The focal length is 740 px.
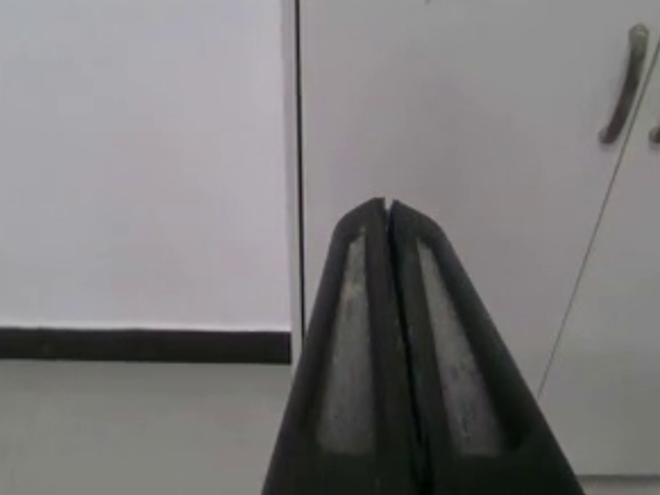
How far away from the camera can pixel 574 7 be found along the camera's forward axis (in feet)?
1.541

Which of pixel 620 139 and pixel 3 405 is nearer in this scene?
pixel 620 139

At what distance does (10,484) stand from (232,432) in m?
0.307

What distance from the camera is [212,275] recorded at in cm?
102.2

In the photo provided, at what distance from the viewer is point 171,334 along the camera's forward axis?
109.4 centimetres

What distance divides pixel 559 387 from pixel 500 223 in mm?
248

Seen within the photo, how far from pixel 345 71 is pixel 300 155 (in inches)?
2.93

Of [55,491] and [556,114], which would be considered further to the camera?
[55,491]

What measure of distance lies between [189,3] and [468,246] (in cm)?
38.2

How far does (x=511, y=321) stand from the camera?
675 mm

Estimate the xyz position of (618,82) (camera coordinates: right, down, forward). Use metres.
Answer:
(0.198, -0.113, 0.509)

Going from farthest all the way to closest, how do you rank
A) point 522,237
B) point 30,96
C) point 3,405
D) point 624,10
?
point 3,405 → point 30,96 → point 522,237 → point 624,10

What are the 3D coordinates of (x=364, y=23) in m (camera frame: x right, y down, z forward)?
(0.021, -0.142, 0.471)

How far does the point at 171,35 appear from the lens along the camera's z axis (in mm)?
775

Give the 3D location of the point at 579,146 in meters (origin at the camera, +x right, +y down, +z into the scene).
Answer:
(0.183, -0.074, 0.544)

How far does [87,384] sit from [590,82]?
2.850 feet

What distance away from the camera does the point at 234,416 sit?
1.073 m

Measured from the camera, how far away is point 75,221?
952 millimetres

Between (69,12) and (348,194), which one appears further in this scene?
(69,12)

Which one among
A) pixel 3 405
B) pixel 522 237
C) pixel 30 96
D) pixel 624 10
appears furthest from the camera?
pixel 3 405

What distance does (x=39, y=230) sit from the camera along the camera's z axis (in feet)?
3.163

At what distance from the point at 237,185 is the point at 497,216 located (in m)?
0.410

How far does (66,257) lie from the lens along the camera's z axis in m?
0.997
